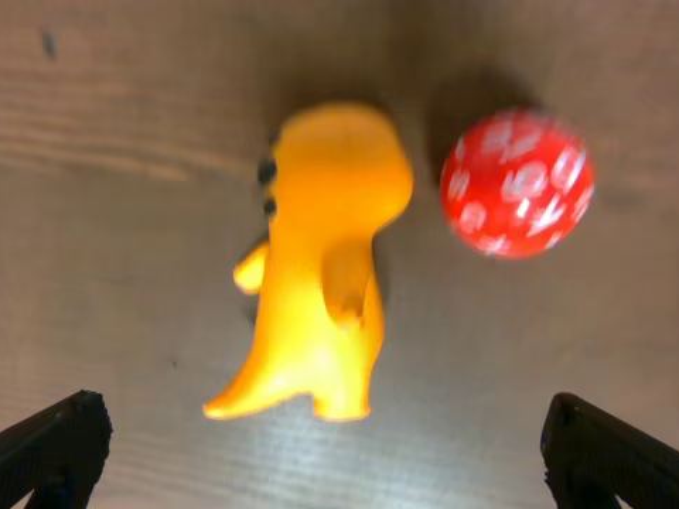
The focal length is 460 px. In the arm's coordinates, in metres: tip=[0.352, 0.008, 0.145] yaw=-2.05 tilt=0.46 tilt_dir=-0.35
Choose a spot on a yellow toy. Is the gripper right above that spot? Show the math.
Yellow toy: pixel (337, 181)
Going straight down, the gripper lands at: (330, 339)
Offset right in the picture: about 0.003 m
Offset up in the picture: about 0.064 m
Picture right, in the arm's axes = (cos(yaw), sin(yaw)) = (cos(-2.05), sin(-2.05)) = (-0.461, -0.887)
Picture up, in the arm's axes = (-sin(yaw), cos(yaw)) = (0.887, -0.461)
Move = offset right * picture right + offset up * picture up = 0.003 * (-0.461, -0.887) + 0.064 * (0.887, -0.461) = (0.055, -0.032) m
Target = tip + move = (0.352, 0.008) + (0.055, -0.032) = (0.407, -0.024) m
Distance to move = sqrt(0.055^2 + (-0.032)^2) = 0.064 m
Lined up (within 0.02 m)? 0.064 >= 0.02, so no
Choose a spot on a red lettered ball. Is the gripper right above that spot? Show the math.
Red lettered ball: pixel (517, 183)
Going straight down, the gripper lands at: (330, 339)
Offset right in the picture: about 0.073 m
Offset up in the picture: about 0.063 m
Picture right, in the arm's axes = (cos(yaw), sin(yaw)) = (cos(-2.05), sin(-2.05)) = (-0.461, -0.887)
Picture up, in the arm's axes = (-sin(yaw), cos(yaw)) = (0.887, -0.461)
Move = offset right * picture right + offset up * picture up = 0.073 * (-0.461, -0.887) + 0.063 * (0.887, -0.461) = (0.022, -0.094) m
Target = tip + move = (0.352, 0.008) + (0.022, -0.094) = (0.374, -0.086) m
Distance to move = sqrt(0.022^2 + (-0.094)^2) = 0.097 m
Lined up (within 0.02 m)? 0.097 >= 0.02, so no
